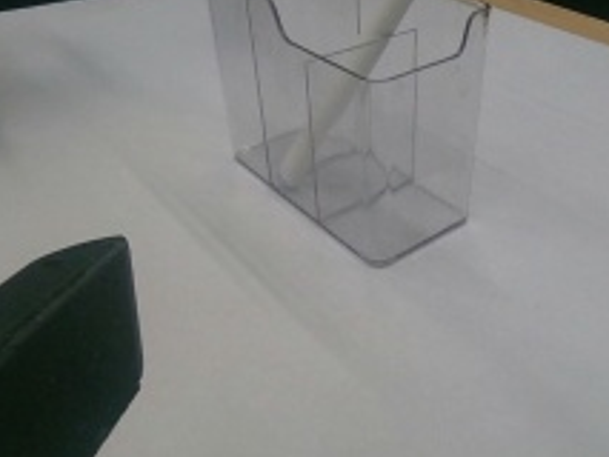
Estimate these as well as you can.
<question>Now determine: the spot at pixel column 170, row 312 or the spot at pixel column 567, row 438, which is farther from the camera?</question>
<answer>spot at pixel column 170, row 312</answer>
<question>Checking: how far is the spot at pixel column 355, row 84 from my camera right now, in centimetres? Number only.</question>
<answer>21.8</answer>
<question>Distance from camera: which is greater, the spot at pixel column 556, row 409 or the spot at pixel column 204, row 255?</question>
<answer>spot at pixel column 204, row 255</answer>
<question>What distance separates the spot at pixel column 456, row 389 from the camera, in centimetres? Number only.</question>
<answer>21.2</answer>
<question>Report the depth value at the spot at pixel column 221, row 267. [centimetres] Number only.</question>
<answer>27.4</answer>
